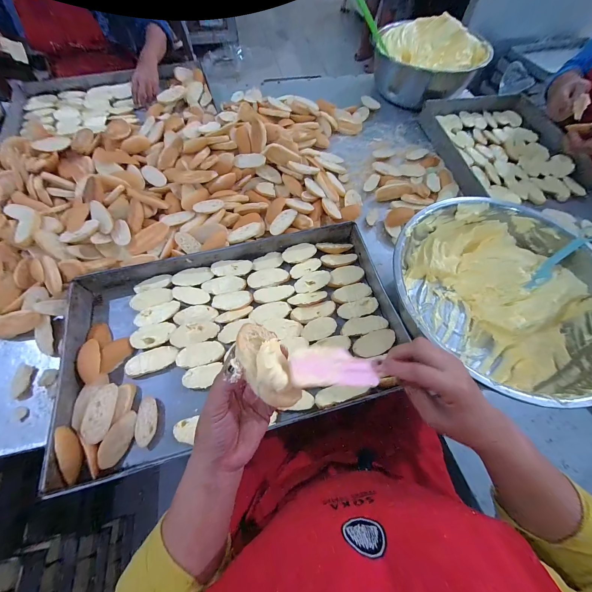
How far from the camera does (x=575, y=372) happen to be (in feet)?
1.415

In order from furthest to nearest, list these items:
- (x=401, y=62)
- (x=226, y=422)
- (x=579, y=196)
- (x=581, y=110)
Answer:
(x=401, y=62) → (x=579, y=196) → (x=581, y=110) → (x=226, y=422)

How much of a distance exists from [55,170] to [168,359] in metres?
0.626

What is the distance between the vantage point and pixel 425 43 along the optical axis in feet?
2.894

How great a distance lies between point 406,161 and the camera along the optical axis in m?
0.795

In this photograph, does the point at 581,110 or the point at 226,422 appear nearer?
the point at 226,422

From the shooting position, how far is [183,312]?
0.534 meters

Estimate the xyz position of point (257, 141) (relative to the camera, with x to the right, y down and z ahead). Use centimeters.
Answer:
(-10.3, -41.5, 68.6)

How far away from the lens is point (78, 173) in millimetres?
675

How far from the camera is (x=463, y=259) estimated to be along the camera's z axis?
578 mm

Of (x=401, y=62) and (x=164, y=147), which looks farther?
(x=401, y=62)

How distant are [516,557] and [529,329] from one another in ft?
1.404

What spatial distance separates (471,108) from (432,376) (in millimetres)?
1050

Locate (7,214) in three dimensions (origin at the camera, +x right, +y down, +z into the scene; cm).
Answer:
(-68.1, -19.3, 61.1)

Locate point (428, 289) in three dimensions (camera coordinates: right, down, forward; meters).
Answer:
(0.301, -0.014, 0.581)

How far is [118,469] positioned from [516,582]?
0.502 m

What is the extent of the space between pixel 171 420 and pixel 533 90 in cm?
249.6

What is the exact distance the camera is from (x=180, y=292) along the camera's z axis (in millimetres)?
550

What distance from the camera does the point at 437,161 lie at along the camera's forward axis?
767 millimetres

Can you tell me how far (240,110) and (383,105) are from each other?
51.7 cm

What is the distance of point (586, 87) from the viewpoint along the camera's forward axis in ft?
2.057

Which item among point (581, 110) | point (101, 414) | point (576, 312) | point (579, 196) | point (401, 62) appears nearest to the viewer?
point (101, 414)

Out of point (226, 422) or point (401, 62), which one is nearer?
point (226, 422)
